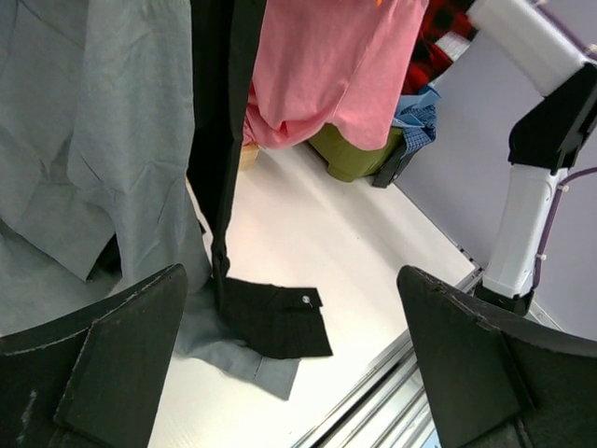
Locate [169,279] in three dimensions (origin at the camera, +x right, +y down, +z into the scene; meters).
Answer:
(-0.047, 0.019, 0.129)

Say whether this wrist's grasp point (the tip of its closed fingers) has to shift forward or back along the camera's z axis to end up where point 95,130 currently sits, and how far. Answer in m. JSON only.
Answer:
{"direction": "forward", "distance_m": 0.130}

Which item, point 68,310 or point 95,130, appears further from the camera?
point 68,310

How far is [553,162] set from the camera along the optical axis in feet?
1.514

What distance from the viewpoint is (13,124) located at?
0.353 metres

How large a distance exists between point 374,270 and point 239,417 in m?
0.362

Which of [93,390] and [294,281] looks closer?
[93,390]

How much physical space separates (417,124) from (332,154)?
0.185 metres

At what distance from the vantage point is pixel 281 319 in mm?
531

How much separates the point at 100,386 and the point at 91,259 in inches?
15.42

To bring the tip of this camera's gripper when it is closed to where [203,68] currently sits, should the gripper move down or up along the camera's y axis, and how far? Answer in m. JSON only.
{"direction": "up", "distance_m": 0.150}

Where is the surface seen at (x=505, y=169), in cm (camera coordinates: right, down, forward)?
(44.9, -12.7, 78.9)

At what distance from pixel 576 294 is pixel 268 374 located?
0.697 meters

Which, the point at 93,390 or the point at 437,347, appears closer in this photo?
the point at 93,390

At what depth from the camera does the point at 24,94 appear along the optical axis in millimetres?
338

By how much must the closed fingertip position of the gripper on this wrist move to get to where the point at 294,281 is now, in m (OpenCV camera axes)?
(-0.007, 0.069, 0.446)

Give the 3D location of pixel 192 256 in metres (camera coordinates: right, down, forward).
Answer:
(-0.126, 0.034, 0.428)

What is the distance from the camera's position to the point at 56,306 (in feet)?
1.397

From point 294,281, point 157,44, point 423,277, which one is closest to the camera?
point 423,277

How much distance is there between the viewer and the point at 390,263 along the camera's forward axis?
717 mm

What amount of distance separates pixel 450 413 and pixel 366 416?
447mm

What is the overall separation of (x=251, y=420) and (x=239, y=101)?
36.4 cm

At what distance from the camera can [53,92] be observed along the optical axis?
333 millimetres

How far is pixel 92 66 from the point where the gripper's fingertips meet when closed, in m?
0.215

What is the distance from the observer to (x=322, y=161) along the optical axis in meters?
0.847

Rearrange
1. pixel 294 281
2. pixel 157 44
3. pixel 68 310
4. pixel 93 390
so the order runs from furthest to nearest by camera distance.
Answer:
pixel 294 281 > pixel 68 310 > pixel 157 44 > pixel 93 390

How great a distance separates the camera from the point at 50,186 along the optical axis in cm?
38.3
